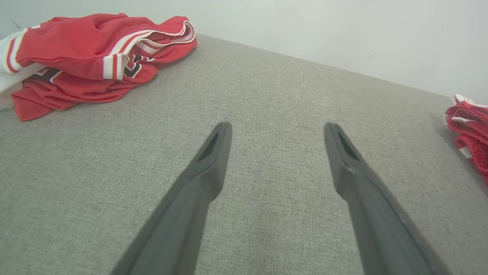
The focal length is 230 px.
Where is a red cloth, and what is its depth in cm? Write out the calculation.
Position in the image: (103, 51)
Edge pixels: (92, 15), (111, 101)
Apparent size = sqrt((111 - 92)^2 + (101 - 15)^2) = 88 px
Physical size ≈ 8.6 cm
Depth = focal length * physical size / apparent size = 230 * 8.6 / 88 = 22.5 cm
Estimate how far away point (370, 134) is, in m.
0.28
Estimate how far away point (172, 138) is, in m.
0.21
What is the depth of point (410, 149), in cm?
26.9
